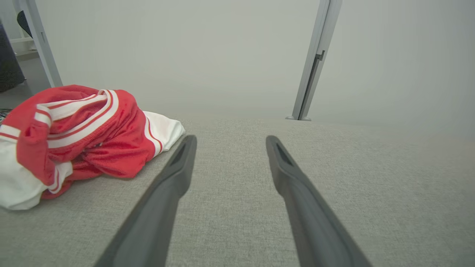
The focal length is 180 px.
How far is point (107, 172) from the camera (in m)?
0.243
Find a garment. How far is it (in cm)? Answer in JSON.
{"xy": [74, 137], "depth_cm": 21.9}
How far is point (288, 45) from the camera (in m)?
0.631
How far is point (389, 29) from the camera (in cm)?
58.5
